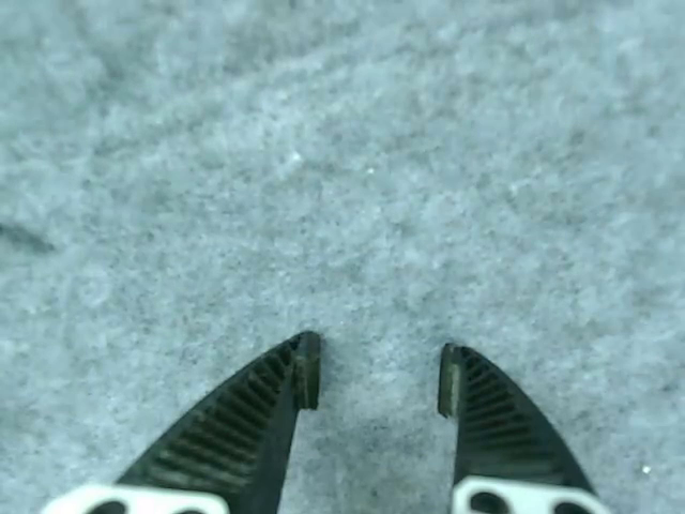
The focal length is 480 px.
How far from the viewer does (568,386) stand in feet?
0.401

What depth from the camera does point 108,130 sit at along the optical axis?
0.336 feet

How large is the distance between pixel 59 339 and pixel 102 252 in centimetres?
2.8

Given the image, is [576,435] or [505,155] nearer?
[505,155]

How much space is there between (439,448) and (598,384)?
44mm

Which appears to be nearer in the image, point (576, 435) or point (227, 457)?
point (227, 457)

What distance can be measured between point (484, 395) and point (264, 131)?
0.234ft

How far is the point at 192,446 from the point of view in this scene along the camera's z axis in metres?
0.086

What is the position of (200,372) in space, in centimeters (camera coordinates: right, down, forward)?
(-3.9, 2.9, 12.3)

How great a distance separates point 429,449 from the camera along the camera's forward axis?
0.129m

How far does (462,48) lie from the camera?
0.096 meters

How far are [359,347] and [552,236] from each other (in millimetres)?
52

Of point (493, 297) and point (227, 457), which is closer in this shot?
point (227, 457)

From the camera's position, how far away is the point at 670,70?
0.096 m

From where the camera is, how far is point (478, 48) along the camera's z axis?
96 mm

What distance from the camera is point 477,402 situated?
0.319 ft

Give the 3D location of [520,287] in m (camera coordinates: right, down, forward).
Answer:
(0.039, 0.007, 0.113)

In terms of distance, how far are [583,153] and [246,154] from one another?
71 mm

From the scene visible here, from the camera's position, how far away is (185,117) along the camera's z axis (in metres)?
0.101

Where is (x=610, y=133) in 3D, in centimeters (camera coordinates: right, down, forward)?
(5.3, -2.6, 10.1)

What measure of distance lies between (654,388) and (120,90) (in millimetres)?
143
